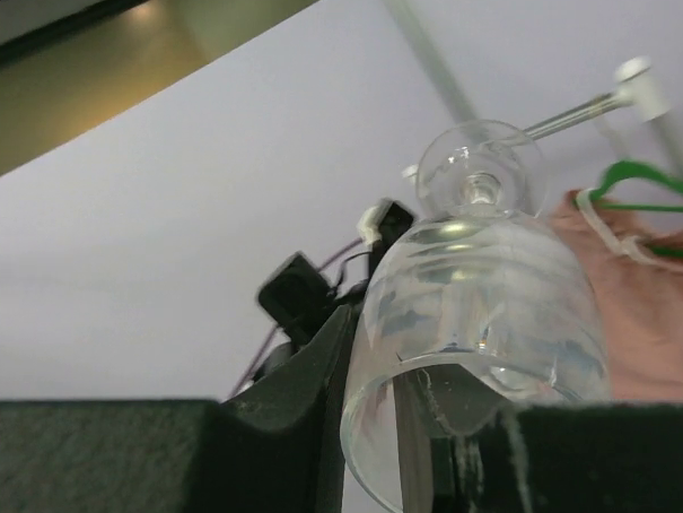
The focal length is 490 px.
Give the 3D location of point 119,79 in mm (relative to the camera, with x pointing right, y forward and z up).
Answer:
(-953, 2165, 761)

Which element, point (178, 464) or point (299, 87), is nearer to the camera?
point (178, 464)

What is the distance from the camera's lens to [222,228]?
0.873m

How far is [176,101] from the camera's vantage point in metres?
0.864

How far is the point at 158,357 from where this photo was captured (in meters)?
0.832

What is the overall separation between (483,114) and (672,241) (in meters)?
0.527

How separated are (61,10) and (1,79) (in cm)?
37.1

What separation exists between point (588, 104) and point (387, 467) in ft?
1.752

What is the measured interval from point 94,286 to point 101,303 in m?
0.029

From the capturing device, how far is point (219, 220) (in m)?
0.873

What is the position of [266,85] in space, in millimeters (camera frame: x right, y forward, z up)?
(-135, 906, 313)

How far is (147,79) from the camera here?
7.195ft

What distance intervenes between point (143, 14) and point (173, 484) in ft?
8.450

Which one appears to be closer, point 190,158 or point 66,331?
point 66,331

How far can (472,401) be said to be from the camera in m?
0.077

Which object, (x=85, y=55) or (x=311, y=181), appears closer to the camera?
(x=311, y=181)

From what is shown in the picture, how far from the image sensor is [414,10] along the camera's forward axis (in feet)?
3.122

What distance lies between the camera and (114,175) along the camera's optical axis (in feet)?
2.728

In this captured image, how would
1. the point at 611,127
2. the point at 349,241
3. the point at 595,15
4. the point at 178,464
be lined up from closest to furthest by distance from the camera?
the point at 178,464, the point at 595,15, the point at 611,127, the point at 349,241

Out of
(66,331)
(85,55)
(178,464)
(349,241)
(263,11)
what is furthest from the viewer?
(85,55)

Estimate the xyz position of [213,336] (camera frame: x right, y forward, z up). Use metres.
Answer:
(-0.218, 0.858, -0.138)

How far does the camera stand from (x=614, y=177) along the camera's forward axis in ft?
1.886

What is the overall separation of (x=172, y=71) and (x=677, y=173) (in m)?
2.180
